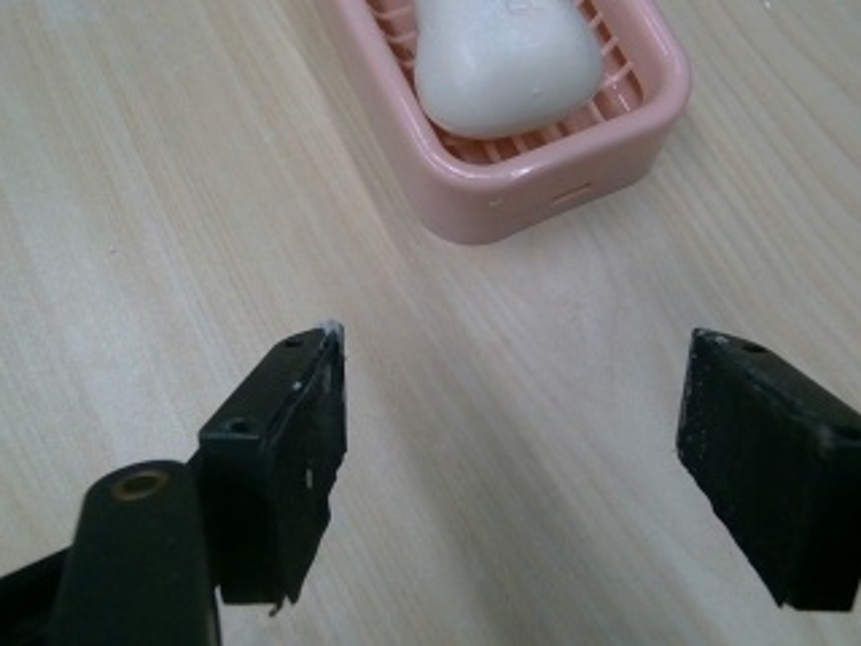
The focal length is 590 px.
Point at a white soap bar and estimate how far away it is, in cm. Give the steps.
Location: (507, 63)
Edges: (415, 69), (601, 69)
Size in the image = 601 - 415 = 186 px
Actual size ≈ 5.0 cm
Depth = focal length * actual size / size in the image = 590 * 5.0 / 186 = 15.9 cm
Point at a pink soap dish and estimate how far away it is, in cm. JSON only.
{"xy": [488, 187], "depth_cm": 15.5}
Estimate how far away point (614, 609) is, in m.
0.160
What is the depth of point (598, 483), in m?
0.168
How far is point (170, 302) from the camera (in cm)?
17.5
